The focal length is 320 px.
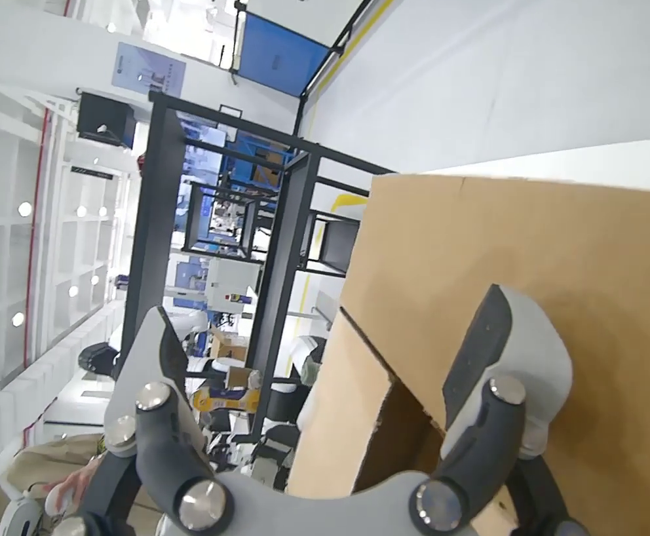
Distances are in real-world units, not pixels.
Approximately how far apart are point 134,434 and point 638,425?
13.0cm

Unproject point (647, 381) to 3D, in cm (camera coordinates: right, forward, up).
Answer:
(8.6, 7.5, -3.1)

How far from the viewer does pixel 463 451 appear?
0.200 feet

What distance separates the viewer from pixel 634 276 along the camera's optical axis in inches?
3.15

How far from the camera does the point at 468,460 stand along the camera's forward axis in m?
0.059

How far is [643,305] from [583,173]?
0.235 meters

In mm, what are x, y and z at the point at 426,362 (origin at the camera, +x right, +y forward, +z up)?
(53, 164, -50)

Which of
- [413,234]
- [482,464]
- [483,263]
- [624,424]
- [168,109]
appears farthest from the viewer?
[168,109]

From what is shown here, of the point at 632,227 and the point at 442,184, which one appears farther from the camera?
the point at 442,184

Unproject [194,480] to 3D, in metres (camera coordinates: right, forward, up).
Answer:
(-0.026, 0.062, -0.042)

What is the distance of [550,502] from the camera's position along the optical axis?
0.219 feet

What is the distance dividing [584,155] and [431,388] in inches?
9.78

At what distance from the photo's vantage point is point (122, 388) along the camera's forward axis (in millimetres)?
86

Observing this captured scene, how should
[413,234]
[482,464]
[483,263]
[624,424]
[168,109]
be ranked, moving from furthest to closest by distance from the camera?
[168,109] → [413,234] → [483,263] → [624,424] → [482,464]

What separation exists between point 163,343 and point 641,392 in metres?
0.136

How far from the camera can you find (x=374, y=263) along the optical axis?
0.241 metres

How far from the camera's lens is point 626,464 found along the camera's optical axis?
0.078 metres

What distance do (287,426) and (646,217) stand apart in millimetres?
425

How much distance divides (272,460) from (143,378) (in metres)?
0.400

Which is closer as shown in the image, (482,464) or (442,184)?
(482,464)

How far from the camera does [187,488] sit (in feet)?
0.202

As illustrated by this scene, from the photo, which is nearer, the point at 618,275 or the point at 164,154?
the point at 618,275

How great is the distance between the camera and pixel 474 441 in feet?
0.203
